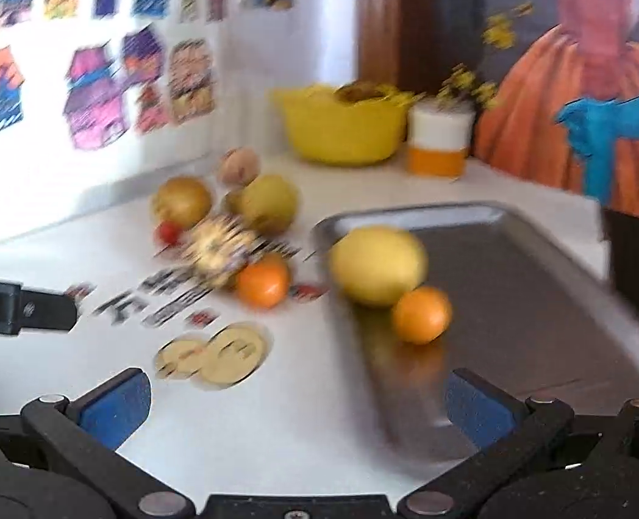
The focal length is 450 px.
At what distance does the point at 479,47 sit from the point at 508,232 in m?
0.561

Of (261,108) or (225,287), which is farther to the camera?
(261,108)

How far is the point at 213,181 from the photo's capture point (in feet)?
1.830

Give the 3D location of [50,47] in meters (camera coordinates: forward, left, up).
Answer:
(0.338, 0.249, 0.200)

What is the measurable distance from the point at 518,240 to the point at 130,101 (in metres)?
0.414

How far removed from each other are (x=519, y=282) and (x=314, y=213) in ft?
0.725

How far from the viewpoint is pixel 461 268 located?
1.175 feet

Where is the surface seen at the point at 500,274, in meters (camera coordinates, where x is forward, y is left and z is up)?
(0.345, -0.145, -0.012)

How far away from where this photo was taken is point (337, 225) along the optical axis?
418mm

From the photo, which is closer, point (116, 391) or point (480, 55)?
point (116, 391)

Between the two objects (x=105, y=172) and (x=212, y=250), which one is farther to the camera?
(x=105, y=172)

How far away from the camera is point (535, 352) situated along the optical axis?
10.16 inches

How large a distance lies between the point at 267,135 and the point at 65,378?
0.515 meters

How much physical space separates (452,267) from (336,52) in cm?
52.0

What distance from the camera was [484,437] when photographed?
9.9cm

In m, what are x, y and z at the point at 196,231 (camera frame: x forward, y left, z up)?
(0.309, 0.085, 0.020)

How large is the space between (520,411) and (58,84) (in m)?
0.447

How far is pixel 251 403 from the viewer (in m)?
0.227

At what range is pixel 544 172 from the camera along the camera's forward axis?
32.70 inches

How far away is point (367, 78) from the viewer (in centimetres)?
71.0

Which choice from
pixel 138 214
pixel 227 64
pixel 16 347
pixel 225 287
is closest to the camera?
pixel 16 347

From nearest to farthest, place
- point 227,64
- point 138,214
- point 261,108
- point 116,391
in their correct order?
point 116,391, point 138,214, point 227,64, point 261,108

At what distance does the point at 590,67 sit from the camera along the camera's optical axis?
69.9 centimetres
